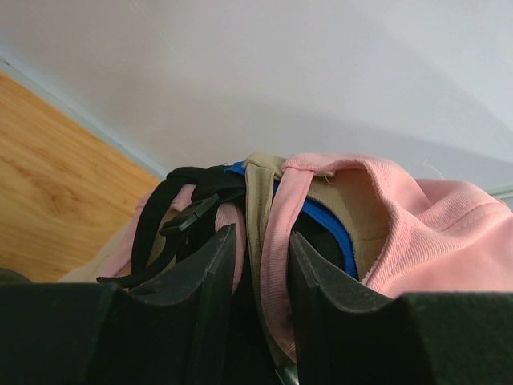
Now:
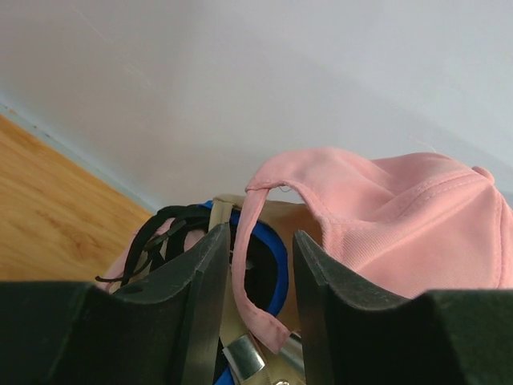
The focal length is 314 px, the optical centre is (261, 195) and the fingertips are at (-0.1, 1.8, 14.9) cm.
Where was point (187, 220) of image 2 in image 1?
[219, 194]
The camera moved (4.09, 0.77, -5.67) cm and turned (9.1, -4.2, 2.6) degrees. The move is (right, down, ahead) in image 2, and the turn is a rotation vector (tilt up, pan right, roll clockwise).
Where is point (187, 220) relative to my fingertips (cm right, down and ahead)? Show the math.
Match in image 1: (219, 194)
Lens distortion: small
With the camera's turn undone = (219, 194) rotated by (-9.1, 4.2, -2.6) degrees = (243, 246)
Shift in x = 243 − 187 = 56 px
Pixels from centre = 243 − 261 = -18 px
Depth = (focal length × move right − pixels from centre × move ahead) ÷ shift = (314 × 4.09 − (-18) × (-5.67)) ÷ 56 = (1284.26 − 102.06) ÷ 56 = 1182.2 ÷ 56 = 21.1 cm
Right of the camera = (x − centre x) × depth ÷ focal length = (187 − 261) × 21.1 ÷ 314 = -5.0 cm
Down from the camera = (y − centre y) × depth ÷ focal length = (220 − 195) × 21.1 ÷ 314 = 1.7 cm
From the fingertips = (right, down, depth) − fingertips = (-5.0, 1.7, 21.1) − (-0.1, 1.8, 14.9) = (-4.9, -0.1, 6.2) cm
Between the fingers? no
